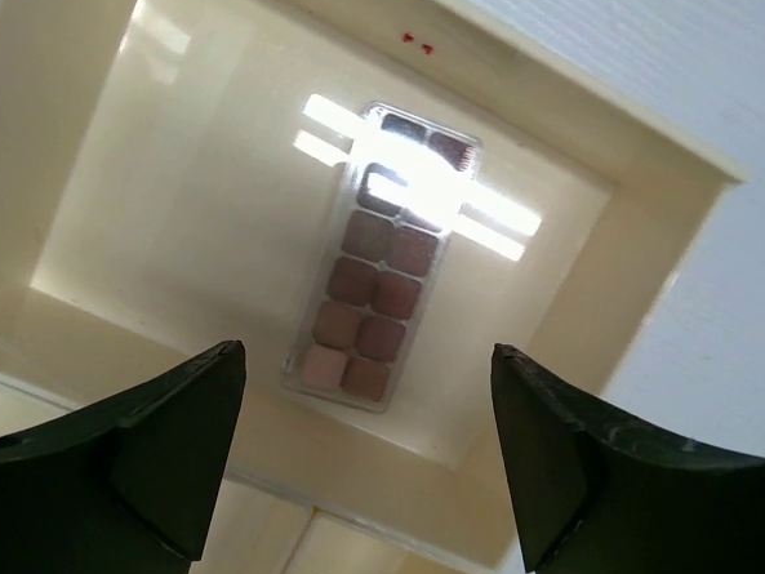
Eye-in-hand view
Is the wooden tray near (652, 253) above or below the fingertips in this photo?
Above.
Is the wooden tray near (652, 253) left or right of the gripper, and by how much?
Right: 0.103 metres.
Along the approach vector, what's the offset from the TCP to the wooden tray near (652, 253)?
~0.048 metres.
